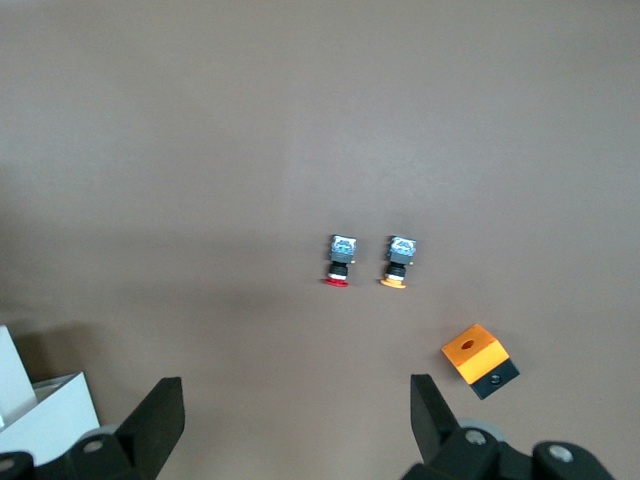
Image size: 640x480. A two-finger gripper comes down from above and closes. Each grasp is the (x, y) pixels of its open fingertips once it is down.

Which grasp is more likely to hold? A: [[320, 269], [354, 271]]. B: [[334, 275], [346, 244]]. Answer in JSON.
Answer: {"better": "A", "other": "too_narrow"}

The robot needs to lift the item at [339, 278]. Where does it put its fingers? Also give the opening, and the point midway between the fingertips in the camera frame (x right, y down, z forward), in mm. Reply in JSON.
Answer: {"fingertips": [[323, 258], [356, 262]], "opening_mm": 52, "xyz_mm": [28, 29, 606]}

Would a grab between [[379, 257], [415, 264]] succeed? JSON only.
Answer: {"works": true}

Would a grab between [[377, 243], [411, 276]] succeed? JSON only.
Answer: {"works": true}

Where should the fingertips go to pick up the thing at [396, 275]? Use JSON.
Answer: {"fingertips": [[381, 258], [413, 264]]}

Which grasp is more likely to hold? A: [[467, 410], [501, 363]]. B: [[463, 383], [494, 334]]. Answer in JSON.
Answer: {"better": "B", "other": "finger_hits_object"}

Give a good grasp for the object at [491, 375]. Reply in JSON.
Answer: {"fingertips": [[457, 380], [505, 345]]}

